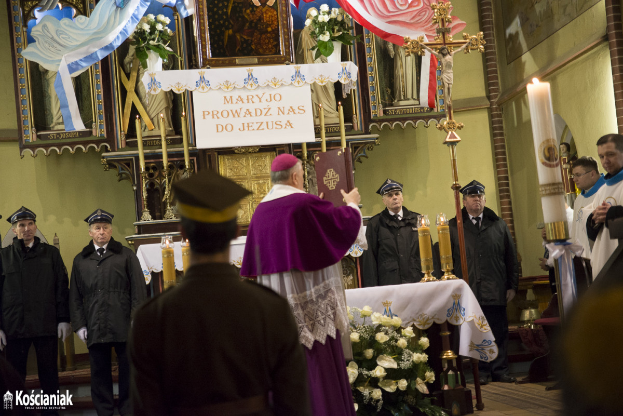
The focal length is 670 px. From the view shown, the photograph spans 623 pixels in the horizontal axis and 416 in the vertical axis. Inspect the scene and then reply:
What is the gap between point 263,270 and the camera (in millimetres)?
3719

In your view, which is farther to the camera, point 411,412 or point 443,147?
point 443,147

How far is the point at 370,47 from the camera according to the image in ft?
26.0

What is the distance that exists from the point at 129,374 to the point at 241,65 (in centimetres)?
355

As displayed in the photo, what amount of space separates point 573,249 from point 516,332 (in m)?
5.34

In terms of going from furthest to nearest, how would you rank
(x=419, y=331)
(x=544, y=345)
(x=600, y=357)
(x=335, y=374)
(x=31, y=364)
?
(x=31, y=364)
(x=544, y=345)
(x=419, y=331)
(x=335, y=374)
(x=600, y=357)

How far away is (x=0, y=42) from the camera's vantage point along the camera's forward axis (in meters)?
8.31

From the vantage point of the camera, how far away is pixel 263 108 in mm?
7016

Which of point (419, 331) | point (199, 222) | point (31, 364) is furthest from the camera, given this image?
point (31, 364)

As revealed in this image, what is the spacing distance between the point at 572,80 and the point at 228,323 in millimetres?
6710

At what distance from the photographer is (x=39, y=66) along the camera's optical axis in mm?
7504

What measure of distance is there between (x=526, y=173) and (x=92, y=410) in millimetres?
5862

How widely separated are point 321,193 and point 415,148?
5045 millimetres

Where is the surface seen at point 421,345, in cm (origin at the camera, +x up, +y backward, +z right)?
(-91, -446, 73)

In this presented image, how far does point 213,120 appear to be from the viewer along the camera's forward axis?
695cm

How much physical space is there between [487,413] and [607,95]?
370 cm

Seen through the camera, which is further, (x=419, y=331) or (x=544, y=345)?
(x=544, y=345)

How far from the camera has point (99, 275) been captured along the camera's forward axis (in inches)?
219

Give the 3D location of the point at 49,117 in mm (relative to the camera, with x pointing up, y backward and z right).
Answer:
(1013, -7504, -2920)

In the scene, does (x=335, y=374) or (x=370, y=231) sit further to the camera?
(x=370, y=231)

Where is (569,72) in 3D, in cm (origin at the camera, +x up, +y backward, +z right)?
(149, -744, 285)

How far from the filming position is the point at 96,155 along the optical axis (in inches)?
330

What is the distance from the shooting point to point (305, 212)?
3.62 meters
